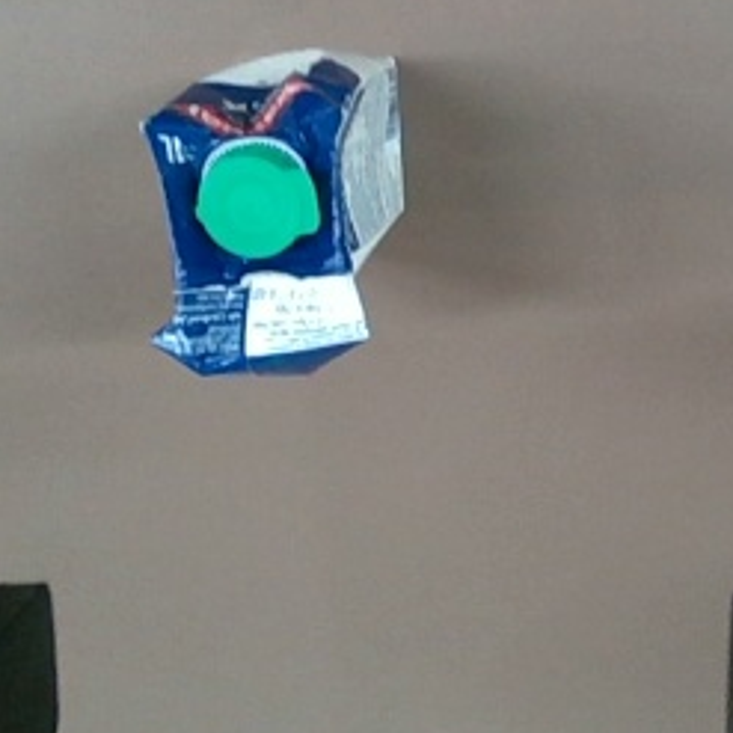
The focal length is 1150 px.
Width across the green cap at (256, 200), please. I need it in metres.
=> A gripper closing on the green cap at (256, 200) needs an opening of about 0.033 m.
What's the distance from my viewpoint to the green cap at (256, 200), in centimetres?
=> The depth of the green cap at (256, 200) is 32.2 cm.
